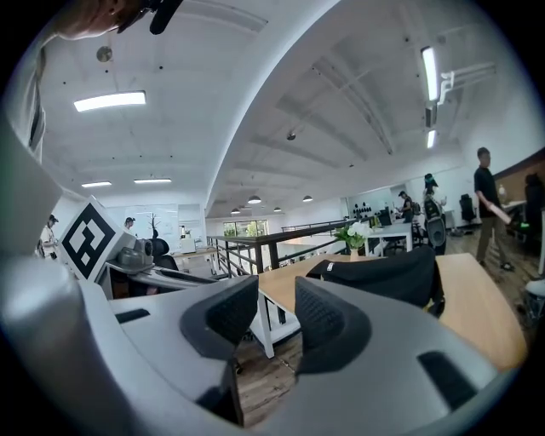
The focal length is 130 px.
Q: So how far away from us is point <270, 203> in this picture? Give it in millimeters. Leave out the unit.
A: 6909
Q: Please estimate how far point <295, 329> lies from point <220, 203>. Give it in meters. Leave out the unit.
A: 6.352
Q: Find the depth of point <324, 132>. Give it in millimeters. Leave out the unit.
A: 3220
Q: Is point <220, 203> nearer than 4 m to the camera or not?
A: No.
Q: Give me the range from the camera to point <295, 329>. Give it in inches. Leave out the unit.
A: 36.3
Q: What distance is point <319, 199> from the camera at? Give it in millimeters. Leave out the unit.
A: 6702
